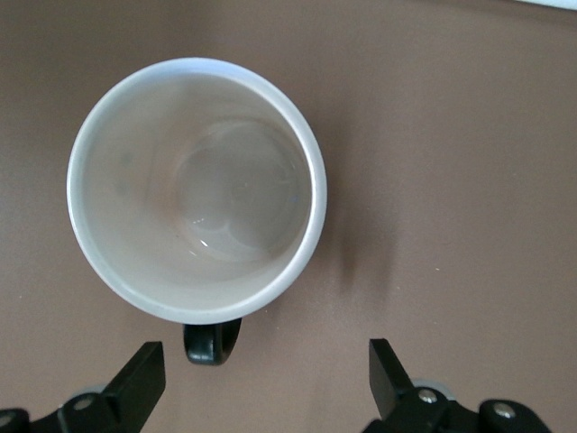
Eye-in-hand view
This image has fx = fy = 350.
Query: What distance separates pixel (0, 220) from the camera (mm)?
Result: 214 mm.
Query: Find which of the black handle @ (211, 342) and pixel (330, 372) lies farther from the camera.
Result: Pixel (330, 372).
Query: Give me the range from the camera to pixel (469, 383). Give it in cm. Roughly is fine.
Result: 21 cm.
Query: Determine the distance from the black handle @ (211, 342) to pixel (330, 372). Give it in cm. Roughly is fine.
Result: 10 cm.
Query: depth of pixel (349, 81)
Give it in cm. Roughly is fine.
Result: 20 cm.
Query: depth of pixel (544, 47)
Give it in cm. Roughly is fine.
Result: 19 cm.
